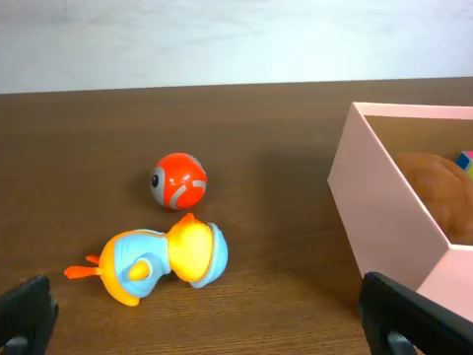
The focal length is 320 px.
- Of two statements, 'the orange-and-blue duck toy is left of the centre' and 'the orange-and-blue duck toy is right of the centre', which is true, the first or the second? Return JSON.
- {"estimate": "the first"}
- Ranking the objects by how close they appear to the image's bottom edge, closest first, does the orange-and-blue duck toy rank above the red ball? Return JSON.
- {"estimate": "yes"}
